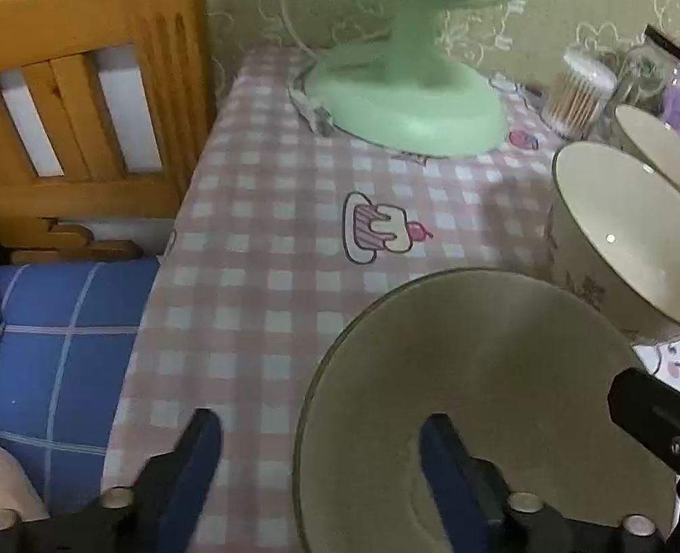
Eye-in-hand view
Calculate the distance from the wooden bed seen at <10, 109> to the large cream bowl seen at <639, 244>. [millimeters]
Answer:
Around 686 mm.
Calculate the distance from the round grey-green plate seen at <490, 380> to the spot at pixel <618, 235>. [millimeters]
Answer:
Around 156 mm.
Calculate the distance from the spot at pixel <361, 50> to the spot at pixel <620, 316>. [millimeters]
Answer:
Around 304 mm.
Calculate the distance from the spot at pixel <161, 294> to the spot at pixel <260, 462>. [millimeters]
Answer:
Around 97 mm.
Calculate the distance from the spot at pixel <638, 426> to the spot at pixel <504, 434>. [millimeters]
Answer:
Around 56 mm.
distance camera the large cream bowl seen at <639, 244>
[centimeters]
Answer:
Around 21.3 cm.
